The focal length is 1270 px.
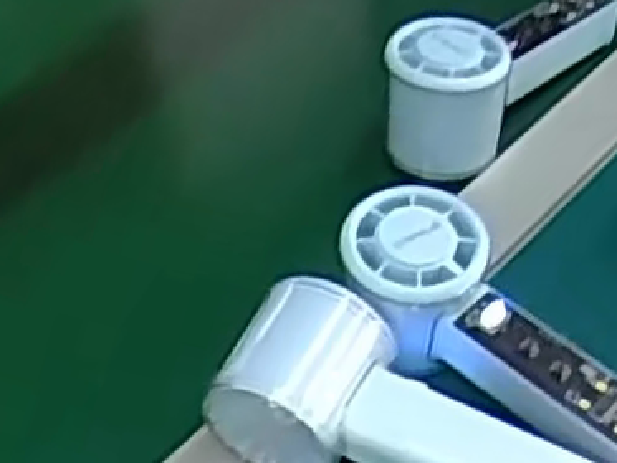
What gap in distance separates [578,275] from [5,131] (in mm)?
524

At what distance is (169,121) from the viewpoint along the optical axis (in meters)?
1.055

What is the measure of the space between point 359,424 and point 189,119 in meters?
0.627

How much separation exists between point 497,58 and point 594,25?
0.329ft

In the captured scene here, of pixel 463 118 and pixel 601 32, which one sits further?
pixel 601 32

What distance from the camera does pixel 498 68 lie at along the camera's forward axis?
587 millimetres

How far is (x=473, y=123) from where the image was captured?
0.591 meters

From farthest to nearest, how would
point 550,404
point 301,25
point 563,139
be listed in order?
point 301,25, point 563,139, point 550,404

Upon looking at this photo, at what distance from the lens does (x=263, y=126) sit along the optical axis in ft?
3.576

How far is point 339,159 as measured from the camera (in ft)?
3.743

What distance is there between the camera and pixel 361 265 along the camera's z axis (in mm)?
490

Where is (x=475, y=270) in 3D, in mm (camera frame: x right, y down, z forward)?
(65, 15, 489)

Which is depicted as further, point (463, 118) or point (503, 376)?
point (463, 118)

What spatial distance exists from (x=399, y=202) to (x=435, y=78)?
88 mm

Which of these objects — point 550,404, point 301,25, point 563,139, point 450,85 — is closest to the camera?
point 550,404

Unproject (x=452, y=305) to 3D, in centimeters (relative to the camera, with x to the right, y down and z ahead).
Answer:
(5.6, 2.8, 49.0)

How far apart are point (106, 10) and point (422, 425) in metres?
1.165

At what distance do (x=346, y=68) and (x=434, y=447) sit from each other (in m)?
0.614

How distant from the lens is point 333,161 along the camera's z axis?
114.0 centimetres

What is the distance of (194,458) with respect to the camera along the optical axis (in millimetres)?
502

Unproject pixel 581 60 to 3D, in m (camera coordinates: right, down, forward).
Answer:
(0.146, -0.092, 0.674)

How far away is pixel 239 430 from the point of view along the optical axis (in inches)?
19.14
